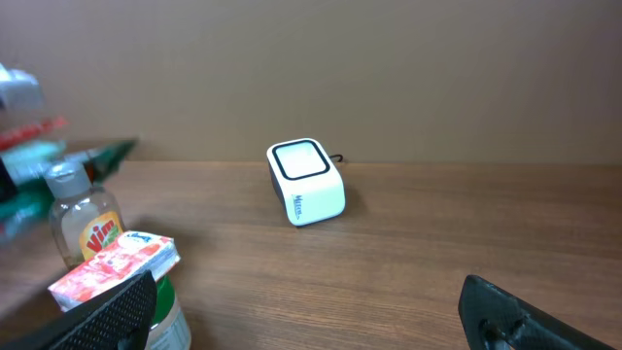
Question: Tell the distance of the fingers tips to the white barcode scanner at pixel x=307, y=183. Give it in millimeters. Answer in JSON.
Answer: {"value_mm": 348}

